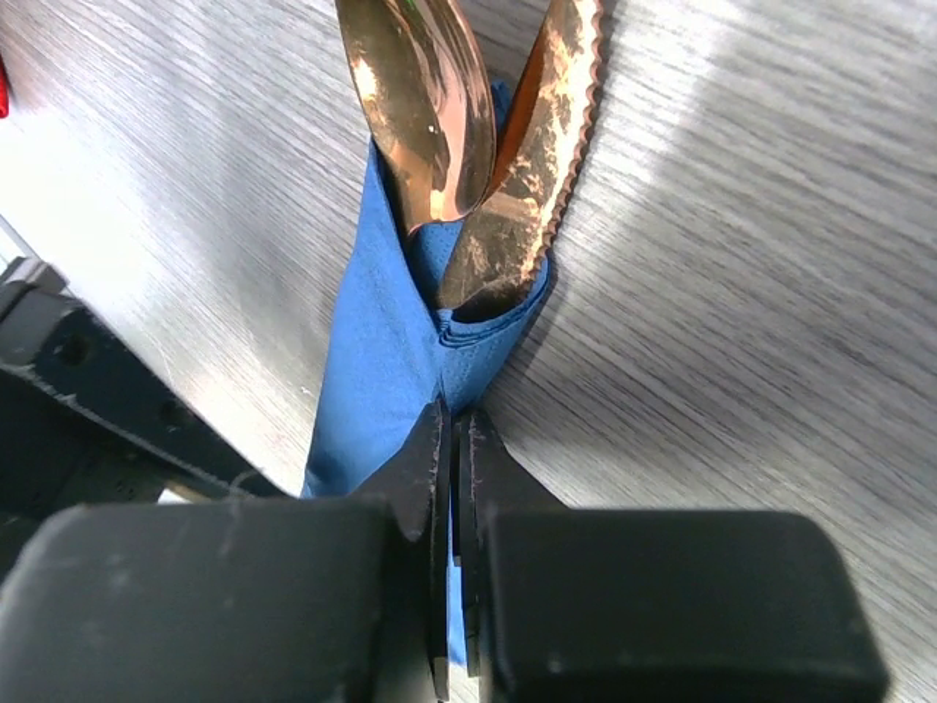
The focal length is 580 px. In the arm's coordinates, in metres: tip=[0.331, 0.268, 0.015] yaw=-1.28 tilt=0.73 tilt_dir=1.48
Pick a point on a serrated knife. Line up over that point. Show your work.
Serrated knife: pixel (527, 191)
Spot straight below the gripper: (473, 409)
Error right in the image ~ 0.019 m
Error up in the image ~ 0.066 m
Image right, in the arm's axes = (cos(yaw), sin(yaw)) = (cos(-1.28), sin(-1.28)) = (0.287, -0.958)
Image up, in the arm's axes = (-sin(yaw), cos(yaw)) = (0.958, 0.287)
Move = error right * image right + error up * image up = 0.019 * (0.287, -0.958) + 0.066 * (0.958, 0.287) = (0.069, 0.001) m
Target = tip + move = (0.331, 0.268) + (0.069, 0.001) = (0.400, 0.269) m
Distance to move = sqrt(0.069**2 + 0.001**2) = 0.069 m
Lined up before moving (within 0.02 m)? 0.069 >= 0.02, so no
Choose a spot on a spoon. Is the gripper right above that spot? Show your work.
Spoon: pixel (425, 103)
Spot straight below the gripper: (473, 409)
Error right in the image ~ -0.004 m
Error up in the image ~ 0.078 m
Image right, in the arm's axes = (cos(yaw), sin(yaw)) = (cos(-1.28), sin(-1.28)) = (0.287, -0.958)
Image up, in the arm's axes = (-sin(yaw), cos(yaw)) = (0.958, 0.287)
Move = error right * image right + error up * image up = -0.004 * (0.287, -0.958) + 0.078 * (0.958, 0.287) = (0.074, 0.026) m
Target = tip + move = (0.331, 0.268) + (0.074, 0.026) = (0.405, 0.294) m
Distance to move = sqrt(0.074**2 + 0.026**2) = 0.078 m
Lined up (within 0.02 m)? 0.078 >= 0.02, so no
